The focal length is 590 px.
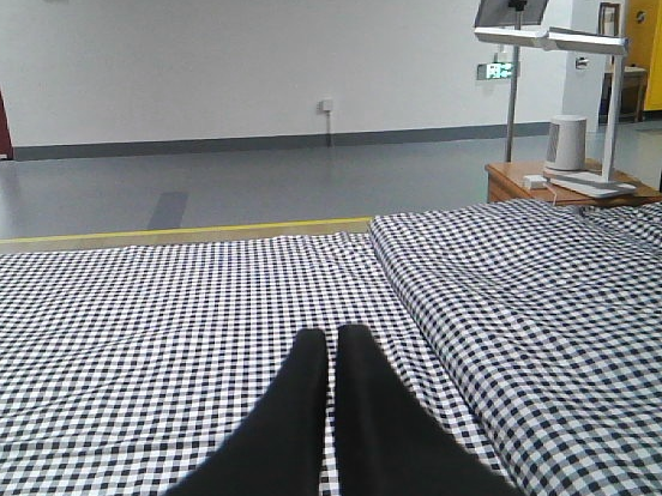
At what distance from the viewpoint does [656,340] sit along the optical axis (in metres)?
0.838

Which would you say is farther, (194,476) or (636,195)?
(636,195)

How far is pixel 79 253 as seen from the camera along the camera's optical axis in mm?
1439

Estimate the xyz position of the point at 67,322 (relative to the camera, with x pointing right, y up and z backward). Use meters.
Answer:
(-0.484, -0.137, -1.111)

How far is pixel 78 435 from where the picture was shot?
32.07 inches

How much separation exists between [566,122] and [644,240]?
682 millimetres

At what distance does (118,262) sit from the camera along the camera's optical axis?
1375 millimetres

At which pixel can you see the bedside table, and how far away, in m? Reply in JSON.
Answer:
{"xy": [517, 174], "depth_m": 1.981}

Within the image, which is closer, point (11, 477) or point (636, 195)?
point (11, 477)

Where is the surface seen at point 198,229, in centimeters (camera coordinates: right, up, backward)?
(-66.0, 9.3, -296.4)

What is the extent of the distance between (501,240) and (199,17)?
3.597m

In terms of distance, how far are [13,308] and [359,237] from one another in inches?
30.18

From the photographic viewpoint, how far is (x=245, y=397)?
0.894m

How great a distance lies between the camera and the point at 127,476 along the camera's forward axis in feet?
2.449

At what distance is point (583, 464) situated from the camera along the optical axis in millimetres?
641

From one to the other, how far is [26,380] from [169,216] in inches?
92.04

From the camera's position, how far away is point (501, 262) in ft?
3.791

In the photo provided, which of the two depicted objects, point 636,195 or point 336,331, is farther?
point 636,195

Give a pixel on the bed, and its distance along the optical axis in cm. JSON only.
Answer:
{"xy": [143, 318], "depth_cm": 112.0}
